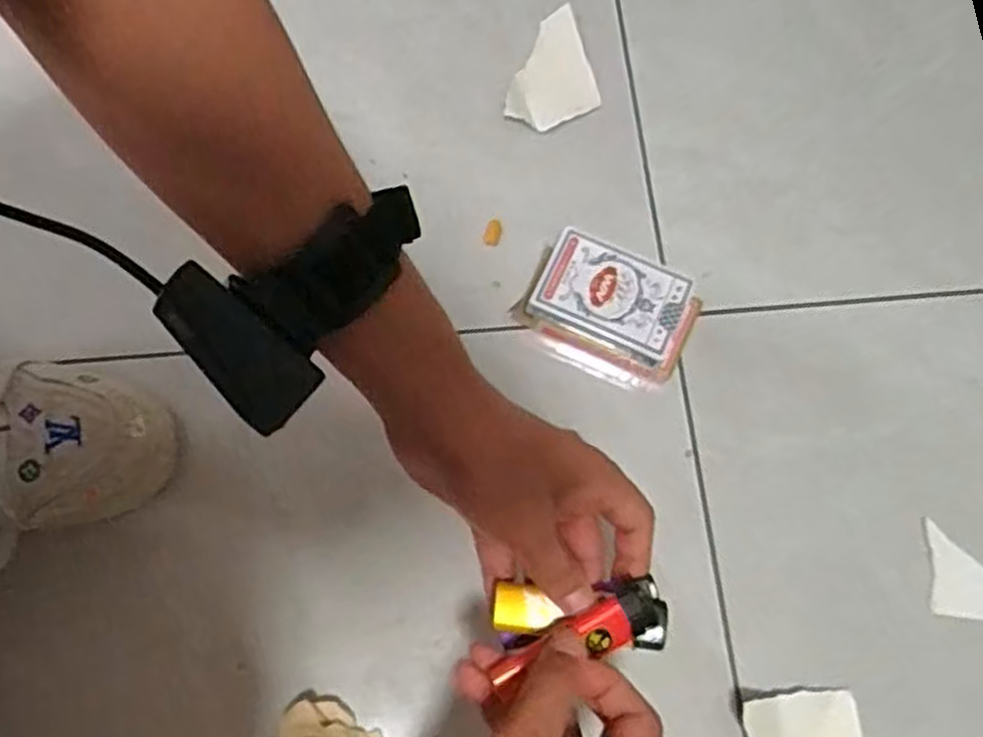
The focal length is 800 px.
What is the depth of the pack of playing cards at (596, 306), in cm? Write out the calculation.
Opposite edges: (533, 277), (685, 346)
Actual size ≈ 10.5 cm
Size in the image = √((685 - 533)² + (346 - 277)²) = 167 px
Distance = focal length · actual size / size in the image = 800 · 10.5 / 167 = 50.3 cm
